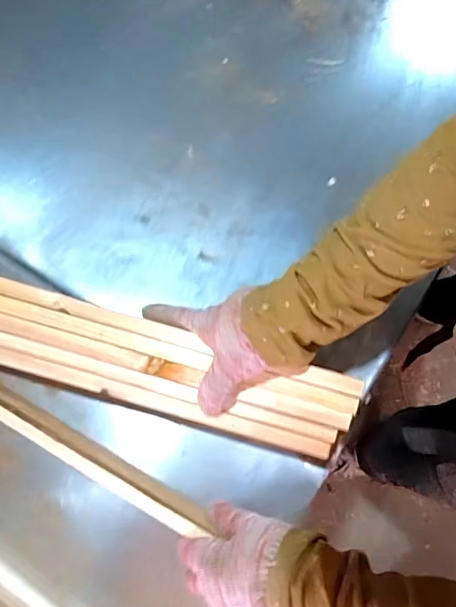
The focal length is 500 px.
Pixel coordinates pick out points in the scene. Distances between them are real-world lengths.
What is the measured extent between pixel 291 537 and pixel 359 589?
0.062 m

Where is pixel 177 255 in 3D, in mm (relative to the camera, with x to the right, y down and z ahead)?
(-50, -44, 532)

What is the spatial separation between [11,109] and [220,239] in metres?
0.275

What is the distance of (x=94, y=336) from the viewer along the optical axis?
45.7cm

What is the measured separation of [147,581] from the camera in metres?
0.472

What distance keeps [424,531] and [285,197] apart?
3.136ft

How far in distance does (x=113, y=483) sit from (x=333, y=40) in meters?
0.539

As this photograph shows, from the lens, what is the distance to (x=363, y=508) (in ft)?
3.758

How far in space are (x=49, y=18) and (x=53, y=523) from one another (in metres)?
0.563

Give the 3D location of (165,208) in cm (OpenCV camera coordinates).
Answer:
(-6.3, -9.4, 54.8)

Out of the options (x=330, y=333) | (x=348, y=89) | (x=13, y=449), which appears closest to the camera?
(x=330, y=333)

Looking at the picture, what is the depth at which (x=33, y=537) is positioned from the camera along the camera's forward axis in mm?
465

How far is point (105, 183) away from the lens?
0.553m

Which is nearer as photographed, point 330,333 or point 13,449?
point 330,333

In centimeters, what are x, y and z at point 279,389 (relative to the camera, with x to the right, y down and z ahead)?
(4.7, 8.0, 43.4)

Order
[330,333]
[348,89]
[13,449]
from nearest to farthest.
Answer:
[330,333]
[13,449]
[348,89]

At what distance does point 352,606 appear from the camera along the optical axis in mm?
318

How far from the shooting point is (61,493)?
0.482 metres

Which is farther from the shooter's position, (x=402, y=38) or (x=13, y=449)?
(x=402, y=38)

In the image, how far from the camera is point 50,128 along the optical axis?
57.0 centimetres

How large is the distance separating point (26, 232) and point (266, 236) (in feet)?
0.826

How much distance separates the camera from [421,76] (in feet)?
1.930
